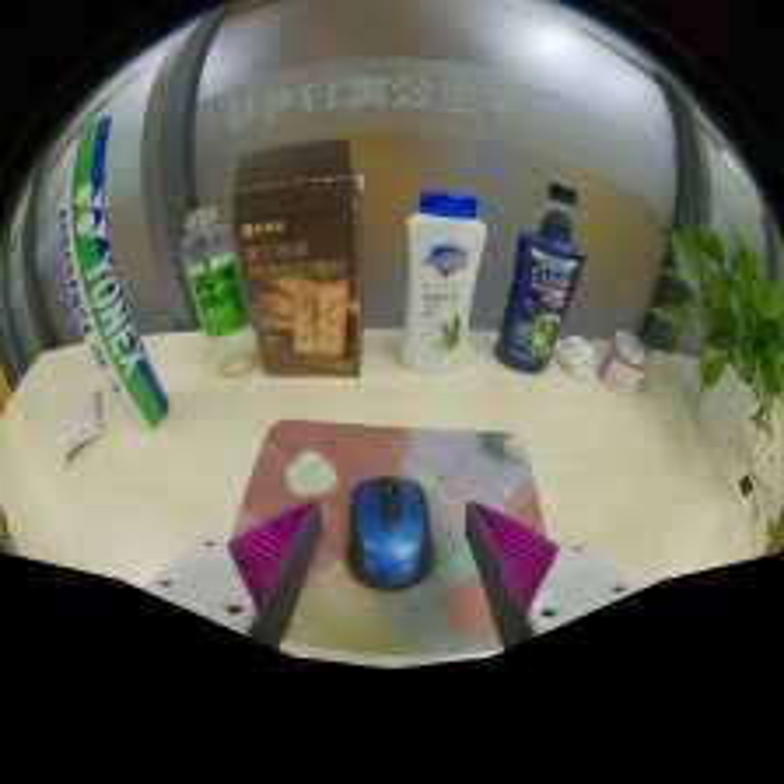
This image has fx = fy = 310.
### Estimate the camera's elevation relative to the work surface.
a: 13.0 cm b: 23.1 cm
b

